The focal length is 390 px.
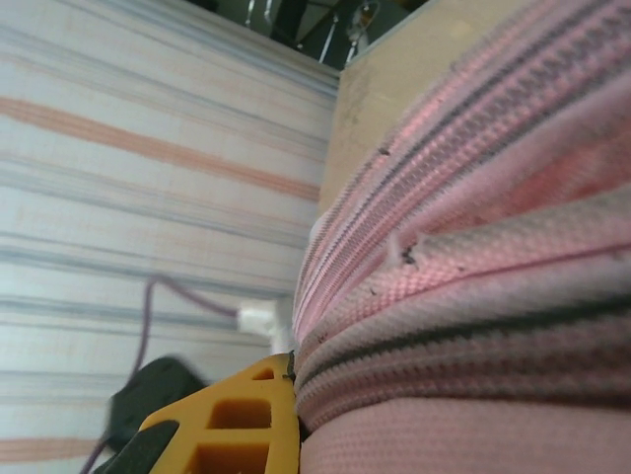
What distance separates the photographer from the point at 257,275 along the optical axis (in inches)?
30.54

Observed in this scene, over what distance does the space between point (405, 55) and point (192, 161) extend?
16.18 inches

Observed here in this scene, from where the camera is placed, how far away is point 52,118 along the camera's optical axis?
24.14 inches

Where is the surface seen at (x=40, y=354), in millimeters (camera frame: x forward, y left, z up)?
(608, 431, -188)

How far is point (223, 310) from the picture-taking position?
2.446 ft

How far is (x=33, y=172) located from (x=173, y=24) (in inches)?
13.60

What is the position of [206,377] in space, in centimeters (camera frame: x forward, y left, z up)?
(73.2, 20.2, -27.0)

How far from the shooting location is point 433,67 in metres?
0.537

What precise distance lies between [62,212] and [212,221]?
242 millimetres

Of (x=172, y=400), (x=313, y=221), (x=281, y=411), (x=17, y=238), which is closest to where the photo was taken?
(x=281, y=411)

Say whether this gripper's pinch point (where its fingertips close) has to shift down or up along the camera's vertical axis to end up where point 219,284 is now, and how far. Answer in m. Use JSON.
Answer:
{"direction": "down", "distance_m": 0.062}

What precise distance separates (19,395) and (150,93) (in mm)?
532

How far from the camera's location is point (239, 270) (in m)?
0.760

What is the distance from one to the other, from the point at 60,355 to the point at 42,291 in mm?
108

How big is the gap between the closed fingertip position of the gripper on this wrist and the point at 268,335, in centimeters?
18.8

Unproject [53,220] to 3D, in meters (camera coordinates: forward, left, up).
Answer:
(0.616, 0.415, 0.022)

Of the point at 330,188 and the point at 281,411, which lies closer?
the point at 281,411

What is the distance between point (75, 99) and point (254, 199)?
0.344 meters

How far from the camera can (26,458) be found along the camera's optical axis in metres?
0.603

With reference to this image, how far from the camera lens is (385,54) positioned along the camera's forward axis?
0.658m

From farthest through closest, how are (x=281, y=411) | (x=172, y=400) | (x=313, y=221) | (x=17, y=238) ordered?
1. (x=313, y=221)
2. (x=17, y=238)
3. (x=172, y=400)
4. (x=281, y=411)

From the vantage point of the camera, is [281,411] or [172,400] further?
[172,400]

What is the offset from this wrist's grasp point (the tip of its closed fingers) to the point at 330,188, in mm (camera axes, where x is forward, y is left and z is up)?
(642, -33, 122)

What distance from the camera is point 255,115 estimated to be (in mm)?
772

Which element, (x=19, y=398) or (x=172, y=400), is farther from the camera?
(x=19, y=398)

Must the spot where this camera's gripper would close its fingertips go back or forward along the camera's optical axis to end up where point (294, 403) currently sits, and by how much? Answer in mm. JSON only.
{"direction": "back", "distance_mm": 25}

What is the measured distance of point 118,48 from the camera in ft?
2.147
